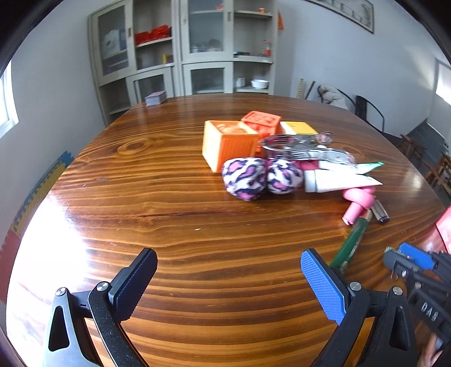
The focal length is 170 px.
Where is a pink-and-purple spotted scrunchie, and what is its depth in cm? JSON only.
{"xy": [246, 177], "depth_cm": 17.5}
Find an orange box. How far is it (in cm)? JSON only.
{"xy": [227, 140], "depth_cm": 19.6}
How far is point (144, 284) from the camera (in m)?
0.080
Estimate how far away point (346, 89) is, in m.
1.542
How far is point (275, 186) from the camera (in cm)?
17.8
